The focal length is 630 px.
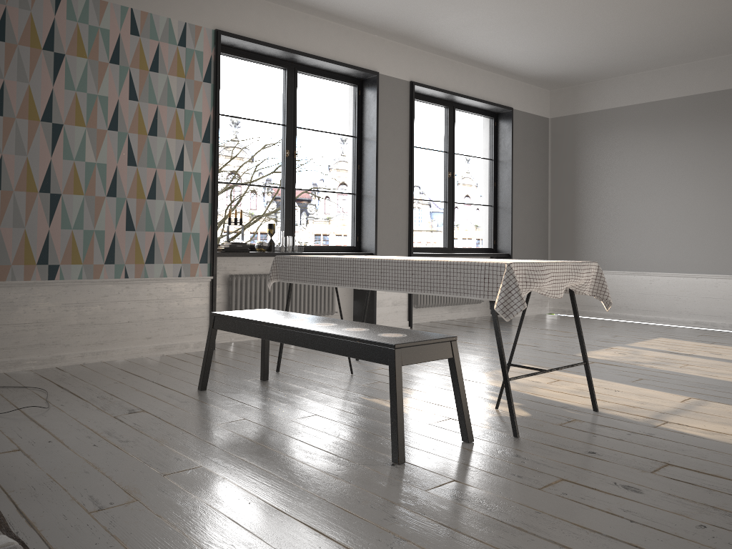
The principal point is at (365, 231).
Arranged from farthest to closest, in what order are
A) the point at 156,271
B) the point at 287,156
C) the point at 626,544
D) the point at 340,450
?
the point at 287,156
the point at 156,271
the point at 340,450
the point at 626,544

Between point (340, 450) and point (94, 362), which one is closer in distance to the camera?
point (340, 450)

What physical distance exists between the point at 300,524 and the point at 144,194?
3435 mm

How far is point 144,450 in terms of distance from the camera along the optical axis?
2595mm

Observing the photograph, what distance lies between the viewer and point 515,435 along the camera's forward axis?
9.29 ft

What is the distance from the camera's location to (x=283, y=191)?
591cm

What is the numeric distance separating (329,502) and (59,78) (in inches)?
143

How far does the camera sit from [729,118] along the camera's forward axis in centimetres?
689

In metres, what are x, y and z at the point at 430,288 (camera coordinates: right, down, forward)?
(0.33, 0.29, 3.18)

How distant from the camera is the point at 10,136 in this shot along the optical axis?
4196mm

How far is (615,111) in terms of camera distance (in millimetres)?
7849

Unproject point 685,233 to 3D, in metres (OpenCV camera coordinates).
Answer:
(3.64, 0.02, 7.19)

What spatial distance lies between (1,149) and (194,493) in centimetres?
306

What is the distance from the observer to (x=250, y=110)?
4121cm

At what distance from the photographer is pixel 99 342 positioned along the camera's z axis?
4.56 metres

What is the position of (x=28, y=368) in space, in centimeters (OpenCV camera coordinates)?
(-225, 92, 423)

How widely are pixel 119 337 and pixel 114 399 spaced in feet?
4.24

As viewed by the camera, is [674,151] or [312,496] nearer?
[312,496]

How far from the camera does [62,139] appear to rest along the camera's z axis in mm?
4414

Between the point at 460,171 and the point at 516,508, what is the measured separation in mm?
54151

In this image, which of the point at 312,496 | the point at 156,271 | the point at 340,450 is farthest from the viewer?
the point at 156,271

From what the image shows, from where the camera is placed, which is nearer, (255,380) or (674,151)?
(255,380)

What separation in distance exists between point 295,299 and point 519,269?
3417mm
